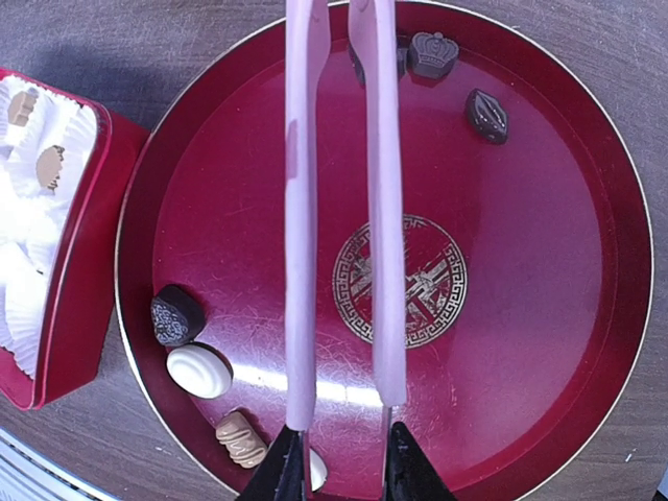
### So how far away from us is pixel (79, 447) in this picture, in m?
About 0.196m

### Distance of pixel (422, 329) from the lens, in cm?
About 17.9cm

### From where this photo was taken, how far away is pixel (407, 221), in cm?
About 17.8cm

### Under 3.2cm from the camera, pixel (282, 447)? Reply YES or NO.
NO

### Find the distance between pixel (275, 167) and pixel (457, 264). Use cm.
About 10.9cm

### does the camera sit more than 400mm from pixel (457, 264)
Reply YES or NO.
NO

